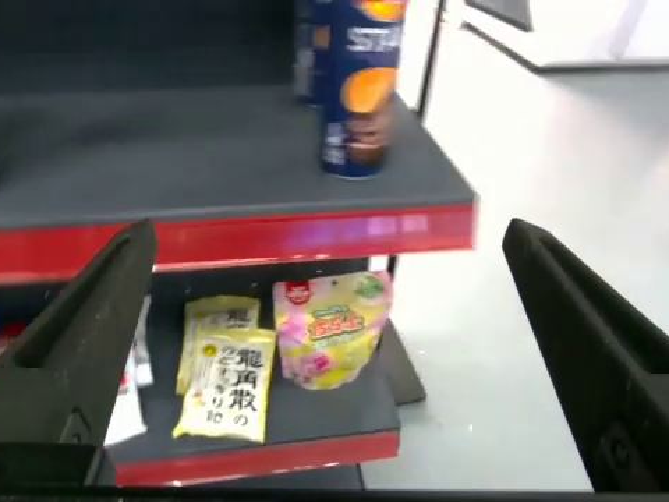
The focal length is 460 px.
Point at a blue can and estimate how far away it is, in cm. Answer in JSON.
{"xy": [367, 20], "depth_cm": 33.9}
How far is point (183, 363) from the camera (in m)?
0.776
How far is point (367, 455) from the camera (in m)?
0.754
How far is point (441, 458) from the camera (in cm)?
122.8
